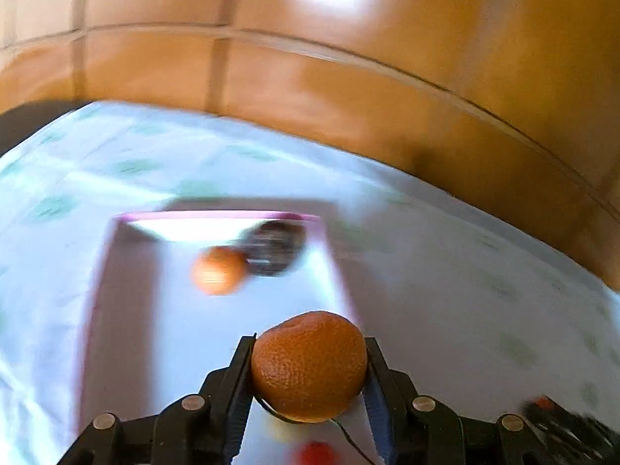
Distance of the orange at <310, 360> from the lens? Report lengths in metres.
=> 0.093 m
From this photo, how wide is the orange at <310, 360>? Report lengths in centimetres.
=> 3.9 cm
